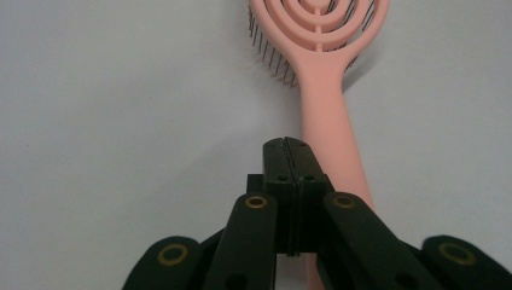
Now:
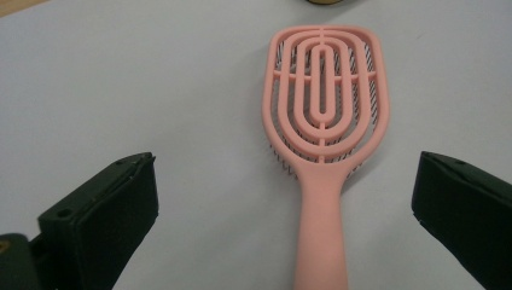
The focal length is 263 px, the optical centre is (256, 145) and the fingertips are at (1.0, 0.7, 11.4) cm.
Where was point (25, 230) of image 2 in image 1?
out of view
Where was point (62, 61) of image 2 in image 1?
out of view
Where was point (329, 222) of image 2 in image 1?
[333, 110]
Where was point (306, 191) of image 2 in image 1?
[306, 82]
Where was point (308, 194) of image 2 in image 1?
[309, 85]
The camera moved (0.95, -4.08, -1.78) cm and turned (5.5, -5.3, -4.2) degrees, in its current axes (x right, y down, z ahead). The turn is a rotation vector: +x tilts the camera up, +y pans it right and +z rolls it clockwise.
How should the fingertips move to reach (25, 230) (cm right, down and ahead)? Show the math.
Same point in image 1: out of view, so can't triangulate
Estimated depth: about 15.7 cm
Right of the camera = (x - centre x) * depth / focal length = (25 - 256) * 15.7 / 263 = -13.8 cm
Down from the camera = (y - centre y) * depth / focal length = (230 - 145) * 15.7 / 263 = 5.1 cm
Offset = (right, down, depth) - fingertips = (-13.8, 5.1, 15.7) - (1.0, 0.7, 11.4) = (-14.8, 4.4, 4.3) cm
Would the fingertips close on that exact spot? no
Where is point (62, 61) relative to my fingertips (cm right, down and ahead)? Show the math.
Same point in image 1: out of view, so can't triangulate
Estimated depth: about 22.1 cm
Right of the camera: about -16.5 cm
Down from the camera: about -7.2 cm
Offset = (right, down, depth) - fingertips = (-16.5, -7.2, 22.1) - (1.0, 0.7, 11.4) = (-17.5, -7.9, 10.7) cm
Would the fingertips close on that exact spot? no
